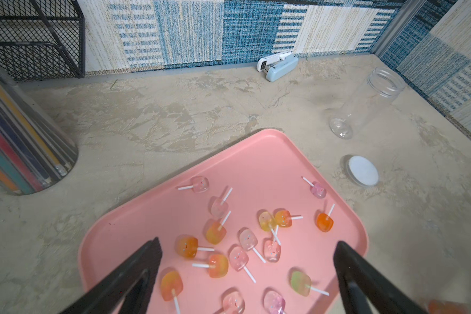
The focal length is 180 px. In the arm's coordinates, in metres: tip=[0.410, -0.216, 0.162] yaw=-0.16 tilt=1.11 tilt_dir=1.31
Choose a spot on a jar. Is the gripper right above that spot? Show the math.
Jar: pixel (377, 92)
Spot straight below the gripper: (225, 271)
Error right in the image: about 0.216 m
Error up in the image: about 0.217 m
Image right, in the arm's axes = (cos(yaw), sin(yaw)) = (cos(-0.16), sin(-0.16)) = (0.987, -0.159)
Image up, in the arm's axes = (-sin(yaw), cos(yaw)) = (0.159, 0.987)
Move = error right * image right + error up * image up = 0.216 * (0.987, -0.159) + 0.217 * (0.159, 0.987) = (0.248, 0.180) m
Goal = tip + move = (0.410, -0.216) + (0.248, 0.180) = (0.658, -0.036) m
Length of the move = sqrt(0.248^2 + 0.180^2) = 0.306 m
Lined up (within 0.02 m)? 0.306 >= 0.02, so no
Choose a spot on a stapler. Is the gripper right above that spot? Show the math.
Stapler: pixel (280, 63)
Spot straight below the gripper: (225, 271)
Error right in the image: about 0.095 m
Error up in the image: about 0.369 m
Image right, in the arm's axes = (cos(yaw), sin(yaw)) = (cos(-0.16), sin(-0.16)) = (0.987, -0.159)
Image up, in the arm's axes = (-sin(yaw), cos(yaw)) = (0.159, 0.987)
Move = error right * image right + error up * image up = 0.095 * (0.987, -0.159) + 0.369 * (0.159, 0.987) = (0.152, 0.349) m
Goal = tip + move = (0.410, -0.216) + (0.152, 0.349) = (0.562, 0.133) m
Length of the move = sqrt(0.152^2 + 0.349^2) = 0.381 m
Lined up (within 0.02 m)? 0.381 >= 0.02, so no
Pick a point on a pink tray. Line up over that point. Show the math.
Pink tray: pixel (264, 165)
Spot straight below the gripper: (225, 271)
Error right in the image: about 0.052 m
Error up in the image: about 0.134 m
Image right, in the arm's axes = (cos(yaw), sin(yaw)) = (cos(-0.16), sin(-0.16)) = (0.987, -0.159)
Image up, in the arm's axes = (-sin(yaw), cos(yaw)) = (0.159, 0.987)
Move = error right * image right + error up * image up = 0.052 * (0.987, -0.159) + 0.134 * (0.159, 0.987) = (0.073, 0.124) m
Goal = tip + move = (0.410, -0.216) + (0.073, 0.124) = (0.483, -0.092) m
Length of the move = sqrt(0.073^2 + 0.124^2) = 0.144 m
Lined up before moving (within 0.02 m)? 0.144 >= 0.02, so no
